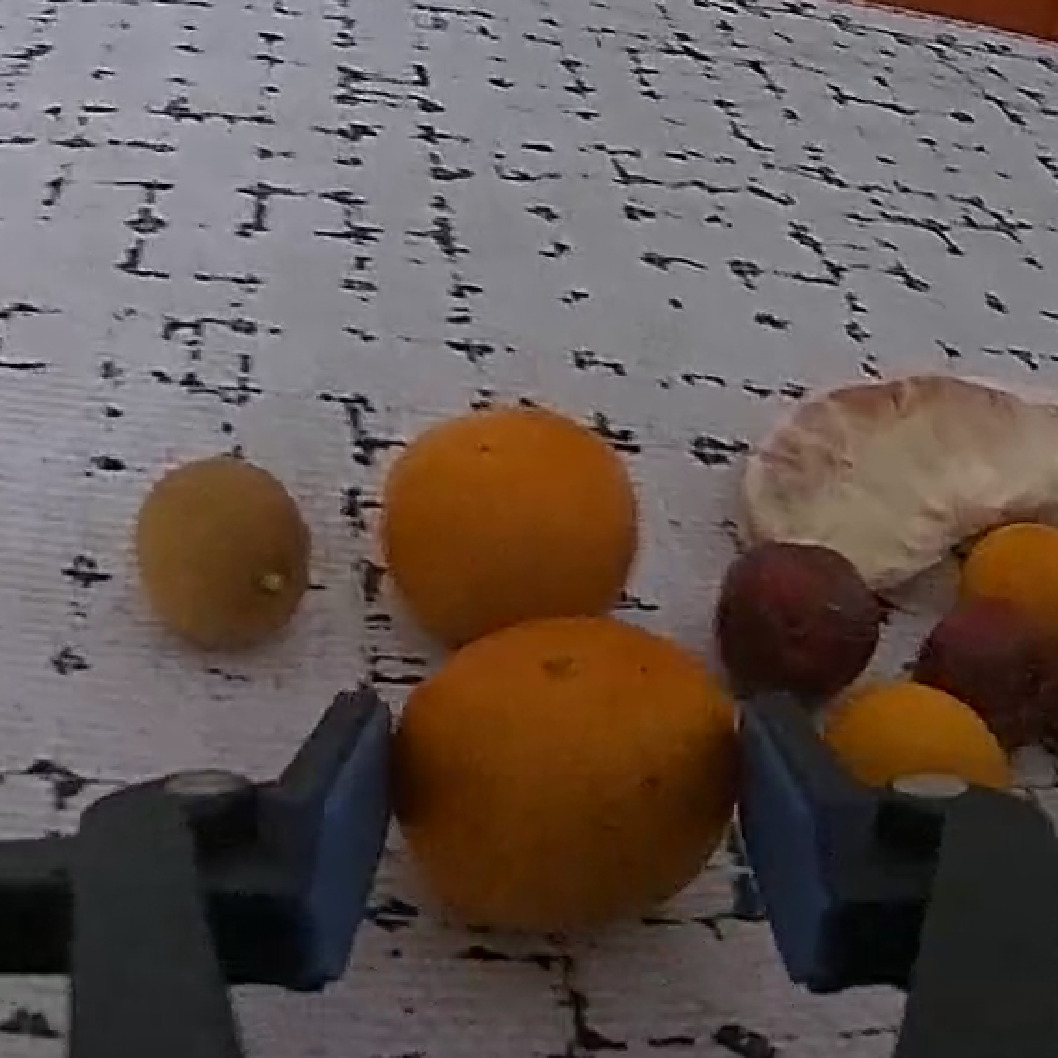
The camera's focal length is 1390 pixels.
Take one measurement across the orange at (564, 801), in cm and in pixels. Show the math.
Actual span: about 3.6 cm
Edge pixels: (564, 620), (564, 930)
Span in the image = 930 - 620 = 310 px
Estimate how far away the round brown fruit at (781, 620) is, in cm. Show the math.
Actual span: about 2.5 cm
Edge pixels: (717, 612), (879, 632)
Span in the image = sqrt((879 - 717)^2 + (632 - 612)^2) = 163 px
Distance from the camera = focal length * actual span / span in the image = 1390 * 2.5 / 163 = 21.3 cm
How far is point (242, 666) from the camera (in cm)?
19.3
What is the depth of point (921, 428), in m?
0.25
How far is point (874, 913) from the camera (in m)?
0.10
